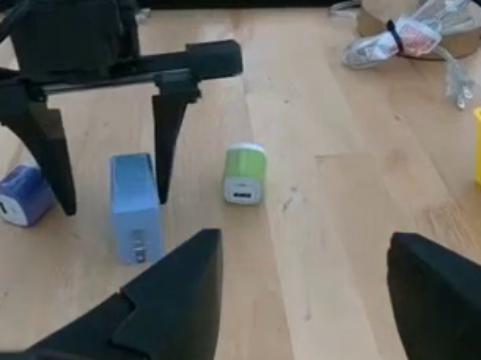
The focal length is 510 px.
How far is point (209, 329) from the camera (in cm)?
8.9
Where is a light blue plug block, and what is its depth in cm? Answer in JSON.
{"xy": [134, 184], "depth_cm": 31.4}
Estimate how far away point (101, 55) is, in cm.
26.2
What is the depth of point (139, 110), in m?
0.46
